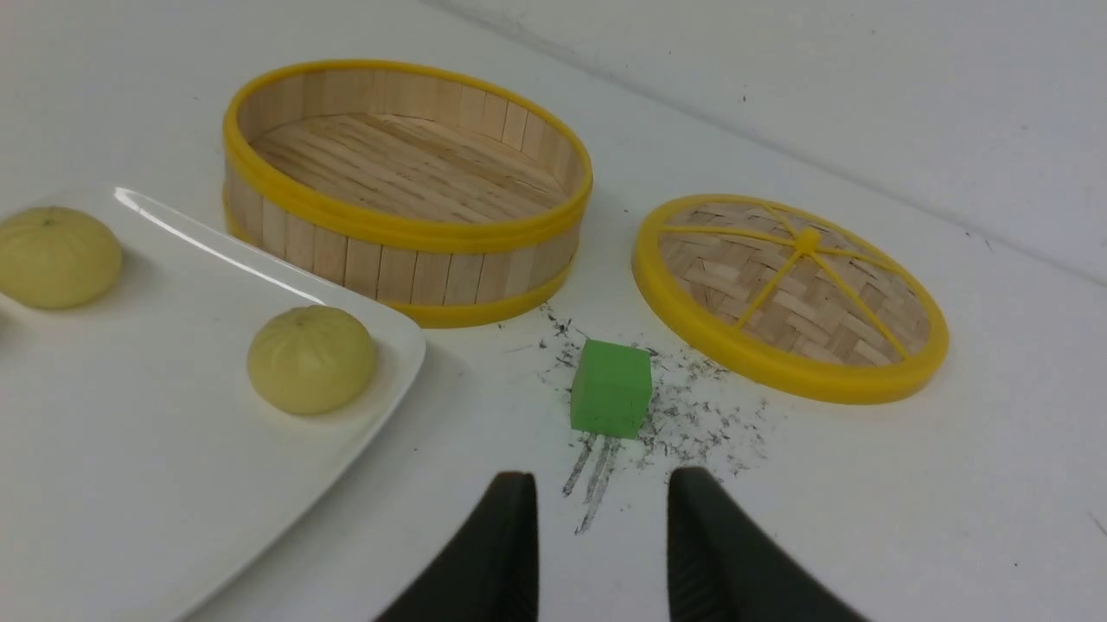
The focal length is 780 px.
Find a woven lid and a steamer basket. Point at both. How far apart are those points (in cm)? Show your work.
Woven lid: at (778, 292), depth: about 49.9 cm
Steamer basket: at (409, 184), depth: about 51.0 cm
Offset in the image plane: about 24.8 cm
Depth offset = 51.0 - 49.9 = 1.1 cm
Total distance = sqrt(offset in the image plane^2 + depth offset^2) = sqrt(24.8^2 + 1.1^2) = 24.8 cm
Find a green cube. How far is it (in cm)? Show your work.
Position in the image: (612, 383)
Edges: (603, 434), (621, 346)
Apparent size = sqrt((621 - 603)^2 + (434 - 346)^2) = 90 px
True size: about 4.6 cm
Depth = focal length * true size / apparent size = 780 * 4.6 / 90 = 39.9 cm
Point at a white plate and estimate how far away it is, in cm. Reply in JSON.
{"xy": [163, 472], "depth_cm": 32.5}
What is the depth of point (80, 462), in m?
0.32
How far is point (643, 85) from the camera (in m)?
0.82
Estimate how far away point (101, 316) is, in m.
0.39
